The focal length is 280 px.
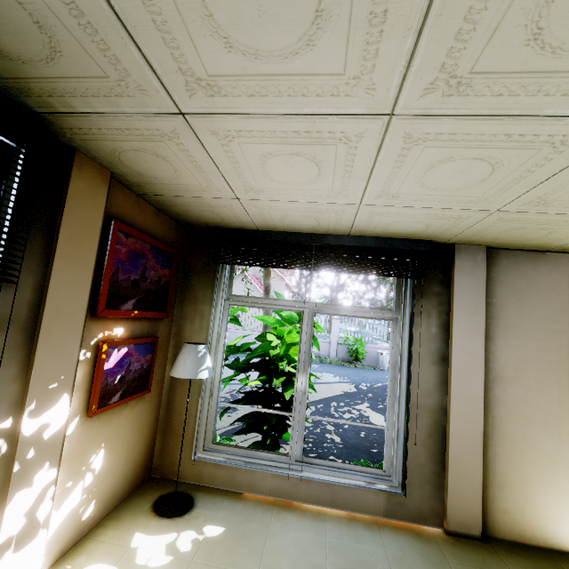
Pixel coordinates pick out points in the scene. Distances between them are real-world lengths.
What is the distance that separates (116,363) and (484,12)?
9.53ft

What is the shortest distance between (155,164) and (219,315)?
68.7 inches

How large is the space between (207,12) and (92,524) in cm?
341

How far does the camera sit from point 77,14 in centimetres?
97

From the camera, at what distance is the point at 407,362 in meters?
2.94

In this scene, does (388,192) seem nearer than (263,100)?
No

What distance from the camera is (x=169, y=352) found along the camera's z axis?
3.27 metres

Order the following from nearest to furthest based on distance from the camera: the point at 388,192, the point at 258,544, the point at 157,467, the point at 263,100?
the point at 263,100 → the point at 388,192 → the point at 258,544 → the point at 157,467

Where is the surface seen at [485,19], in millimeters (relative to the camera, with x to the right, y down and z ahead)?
(607, -800, 857)

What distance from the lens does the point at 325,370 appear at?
13.2 metres

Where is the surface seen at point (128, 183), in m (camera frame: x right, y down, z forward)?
(-1.26, -0.82, 2.30)

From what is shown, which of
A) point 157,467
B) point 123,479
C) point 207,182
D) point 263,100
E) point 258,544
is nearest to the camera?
point 263,100

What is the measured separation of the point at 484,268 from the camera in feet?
9.57

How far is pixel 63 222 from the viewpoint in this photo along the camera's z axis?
1.80 metres

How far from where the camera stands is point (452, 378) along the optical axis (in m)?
2.82

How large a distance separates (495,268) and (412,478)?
2285 millimetres

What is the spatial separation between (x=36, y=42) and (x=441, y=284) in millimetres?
3373

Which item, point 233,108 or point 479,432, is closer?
point 233,108

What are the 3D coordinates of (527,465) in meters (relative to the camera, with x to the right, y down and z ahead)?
(2.31, 1.72, 2.71)

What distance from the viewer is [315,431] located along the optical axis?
5.74m

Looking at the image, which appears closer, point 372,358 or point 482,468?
point 482,468

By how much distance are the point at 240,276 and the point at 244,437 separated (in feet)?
82.0

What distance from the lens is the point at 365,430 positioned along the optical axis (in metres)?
6.07
